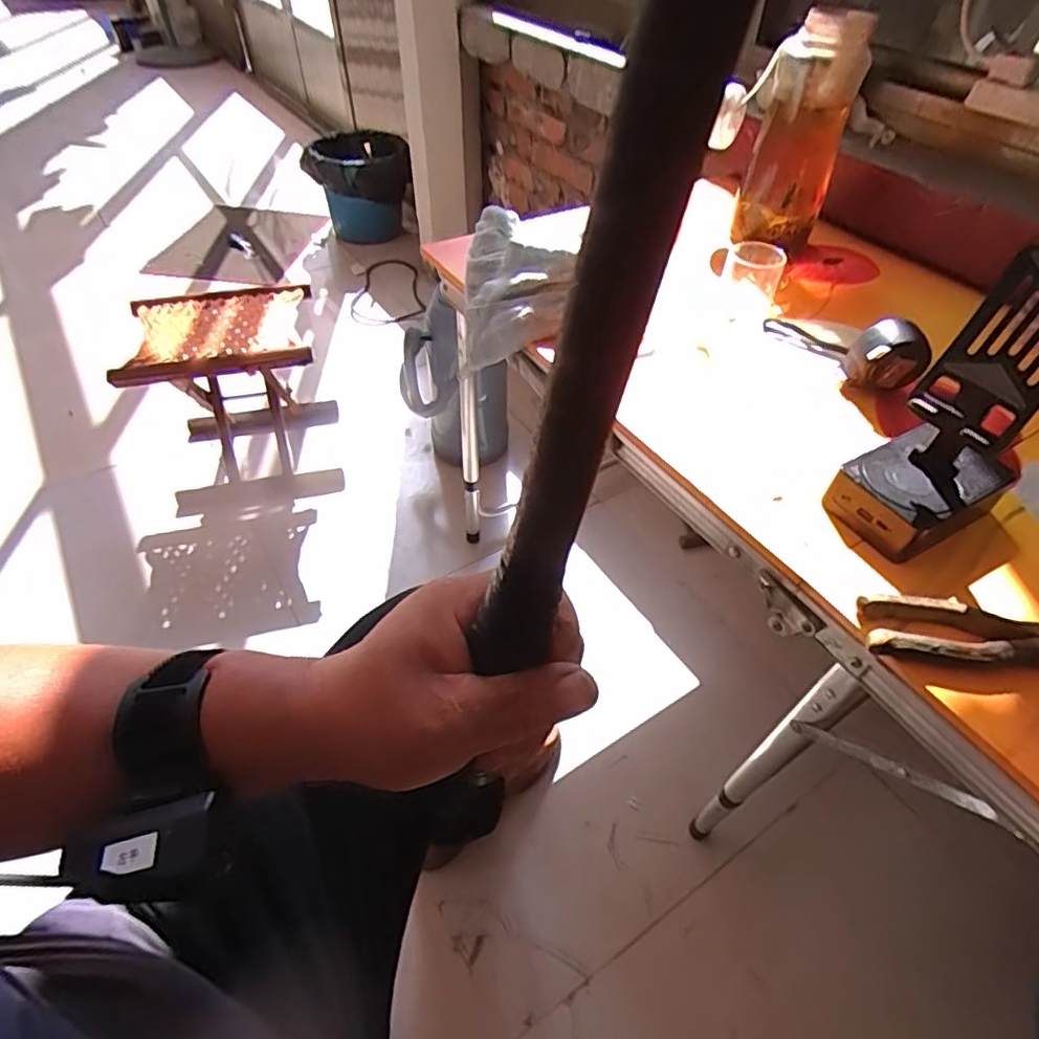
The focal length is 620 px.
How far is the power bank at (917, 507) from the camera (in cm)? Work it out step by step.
Endpoints: (856, 535), (999, 459)
True size ≈ 12.4 cm
Size in pixels = √((999 - 856)² + (535 - 459)²) = 162 px
Depth = focal length · true size / size in pixels = 620 · 12.4 / 162 = 47.5 cm
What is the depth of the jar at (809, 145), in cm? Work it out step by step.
Endpoints: (829, 9), (751, 242)
True size ≈ 29.1 cm
Size in pixels = √((829 - 751)² + (242 - 9)²) = 246 px
Depth = focal length · true size / size in pixels = 620 · 29.1 / 246 = 73.3 cm
